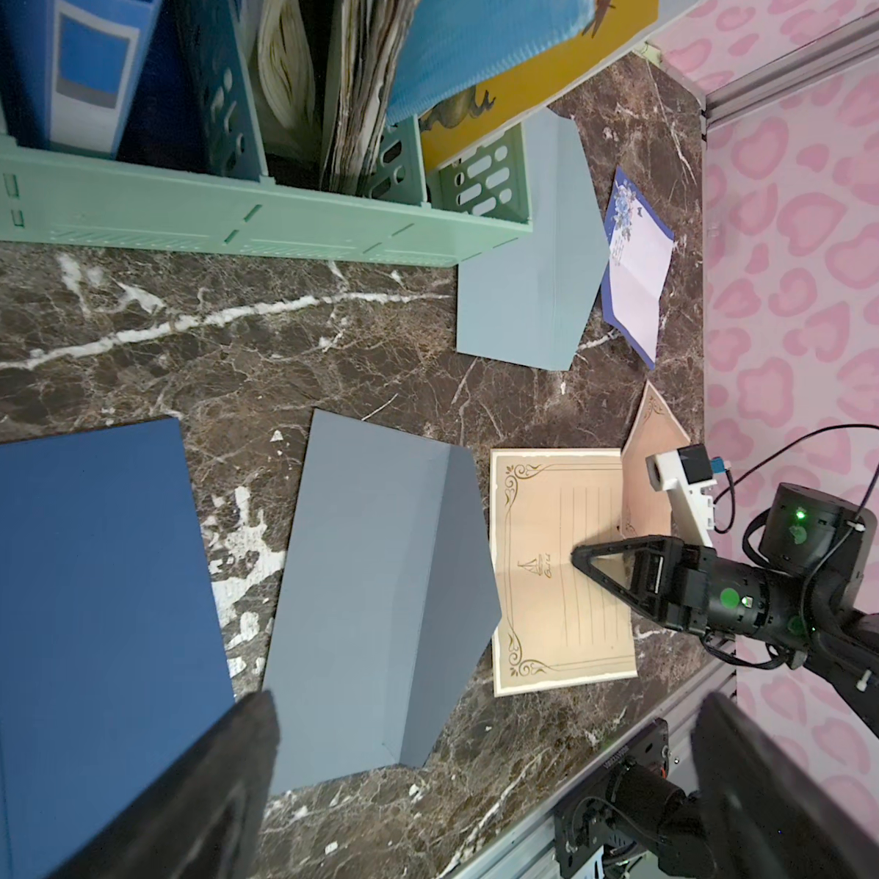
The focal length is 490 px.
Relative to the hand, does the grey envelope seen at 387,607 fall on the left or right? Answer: left
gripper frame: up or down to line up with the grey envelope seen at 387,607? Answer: down
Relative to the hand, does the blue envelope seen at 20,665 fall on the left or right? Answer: left
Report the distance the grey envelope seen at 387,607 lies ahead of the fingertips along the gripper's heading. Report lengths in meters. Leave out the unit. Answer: 0.199
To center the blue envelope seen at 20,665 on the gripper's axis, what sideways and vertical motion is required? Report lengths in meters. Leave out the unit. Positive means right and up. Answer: [-0.212, -0.099]
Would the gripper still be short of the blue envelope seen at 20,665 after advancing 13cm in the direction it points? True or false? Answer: false
